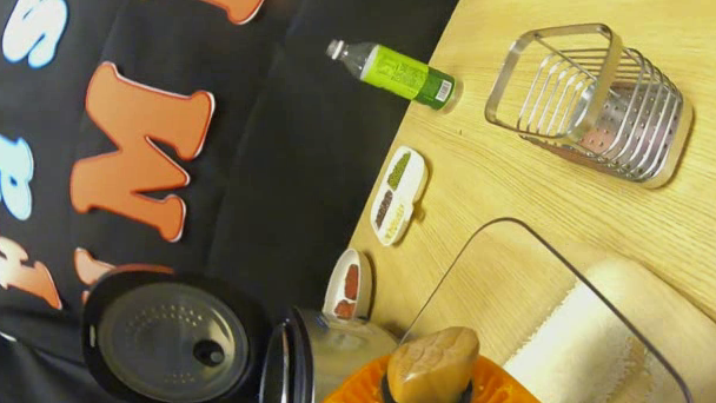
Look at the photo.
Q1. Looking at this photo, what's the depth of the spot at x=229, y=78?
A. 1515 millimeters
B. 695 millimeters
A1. B

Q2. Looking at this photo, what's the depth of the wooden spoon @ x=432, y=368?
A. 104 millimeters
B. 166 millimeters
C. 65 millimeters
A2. A

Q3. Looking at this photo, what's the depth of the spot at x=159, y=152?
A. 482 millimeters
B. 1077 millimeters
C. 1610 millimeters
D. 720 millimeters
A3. D

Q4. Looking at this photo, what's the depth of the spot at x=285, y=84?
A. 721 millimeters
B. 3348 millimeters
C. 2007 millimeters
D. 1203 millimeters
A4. A

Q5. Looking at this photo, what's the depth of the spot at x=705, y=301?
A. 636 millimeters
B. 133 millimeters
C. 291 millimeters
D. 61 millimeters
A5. B

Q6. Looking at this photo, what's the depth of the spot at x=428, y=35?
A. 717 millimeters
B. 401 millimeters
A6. A

